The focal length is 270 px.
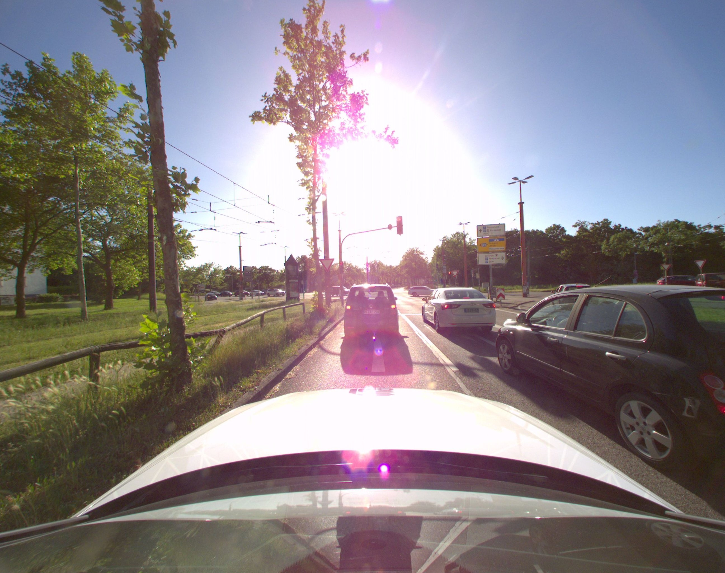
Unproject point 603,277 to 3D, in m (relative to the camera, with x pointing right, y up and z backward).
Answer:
(49.42, 1.54, -56.78)

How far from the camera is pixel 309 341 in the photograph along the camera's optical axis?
7.04m

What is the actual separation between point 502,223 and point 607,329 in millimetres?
21109

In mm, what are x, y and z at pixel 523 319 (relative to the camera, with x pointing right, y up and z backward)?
(2434, -531, -4236)

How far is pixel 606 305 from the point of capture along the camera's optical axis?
10.4 ft

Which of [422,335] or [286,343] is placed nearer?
[286,343]

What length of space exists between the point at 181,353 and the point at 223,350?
2275 mm

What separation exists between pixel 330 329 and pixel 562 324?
7068mm

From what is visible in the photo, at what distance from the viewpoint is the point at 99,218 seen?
27.0 meters

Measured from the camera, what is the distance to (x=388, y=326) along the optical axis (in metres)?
8.06

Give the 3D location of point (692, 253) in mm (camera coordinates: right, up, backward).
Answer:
(58831, 5550, -49049)

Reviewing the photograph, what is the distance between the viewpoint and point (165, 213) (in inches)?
141

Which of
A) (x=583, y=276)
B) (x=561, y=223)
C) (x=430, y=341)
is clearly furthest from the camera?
(x=561, y=223)

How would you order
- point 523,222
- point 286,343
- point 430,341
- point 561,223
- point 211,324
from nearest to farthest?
point 286,343, point 430,341, point 211,324, point 523,222, point 561,223

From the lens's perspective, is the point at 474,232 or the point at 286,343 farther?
the point at 474,232

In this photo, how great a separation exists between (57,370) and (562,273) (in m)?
75.9

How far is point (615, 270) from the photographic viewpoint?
57.1 m

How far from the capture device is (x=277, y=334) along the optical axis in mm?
7593

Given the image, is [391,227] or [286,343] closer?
[286,343]

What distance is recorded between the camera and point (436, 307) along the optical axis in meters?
8.94

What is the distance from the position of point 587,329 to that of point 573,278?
70.8m

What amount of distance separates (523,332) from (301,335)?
5.70 m

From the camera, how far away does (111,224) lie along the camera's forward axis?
80.0ft
